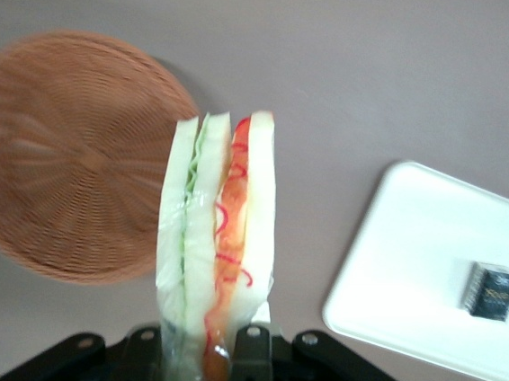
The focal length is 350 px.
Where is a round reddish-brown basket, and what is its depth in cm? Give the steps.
Position in the image: (75, 113)
Opposite edges: (35, 270), (102, 35)
Apparent size = √((102 − 35)² + (270 − 35)²) = 244 px
Actual size ≈ 28.4 cm
Depth = focal length × actual size / apparent size = 350 × 28.4 / 244 = 40.7 cm
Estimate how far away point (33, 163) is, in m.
0.426
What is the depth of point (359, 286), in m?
0.490
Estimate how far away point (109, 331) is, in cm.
48.4
